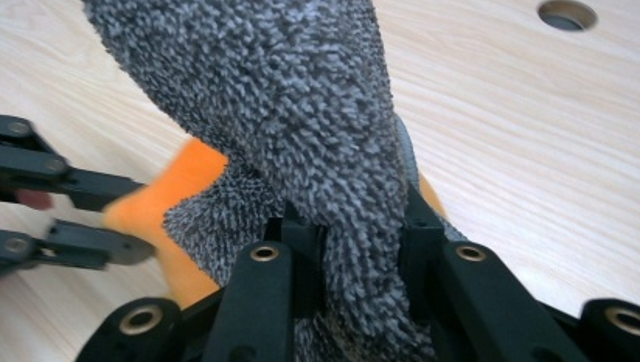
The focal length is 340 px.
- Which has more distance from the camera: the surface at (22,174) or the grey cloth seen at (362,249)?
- The surface at (22,174) is the farther one.
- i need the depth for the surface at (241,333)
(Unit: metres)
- Close to 0.052 metres.
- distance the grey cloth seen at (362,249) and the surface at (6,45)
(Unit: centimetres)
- The distance is about 44.3 centimetres.
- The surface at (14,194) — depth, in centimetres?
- Approximately 15.1 centimetres.
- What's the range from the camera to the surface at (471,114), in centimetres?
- It's 26.0 centimetres away.
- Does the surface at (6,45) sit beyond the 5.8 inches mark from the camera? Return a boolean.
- True
